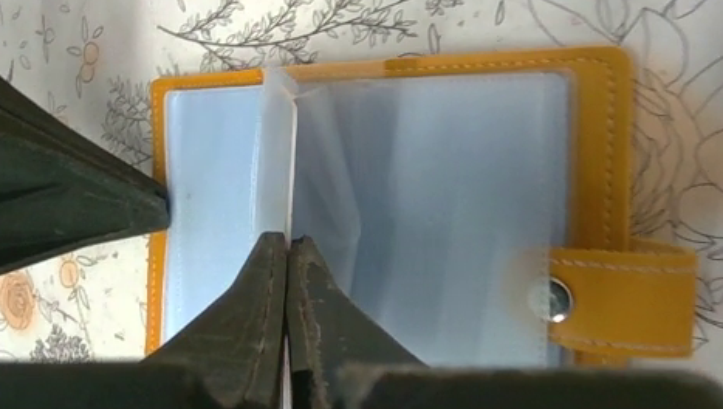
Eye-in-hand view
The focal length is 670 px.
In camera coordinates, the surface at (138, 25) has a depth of 0.24 m.
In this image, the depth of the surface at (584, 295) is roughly 0.15 m.
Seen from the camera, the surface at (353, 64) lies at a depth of 0.19 m.
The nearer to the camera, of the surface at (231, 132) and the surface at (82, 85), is the surface at (231, 132).
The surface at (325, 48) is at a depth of 0.20 m.
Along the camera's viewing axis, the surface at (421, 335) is 0.18 m out.
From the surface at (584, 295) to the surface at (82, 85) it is 0.21 m.
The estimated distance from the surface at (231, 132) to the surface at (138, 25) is 0.07 m.
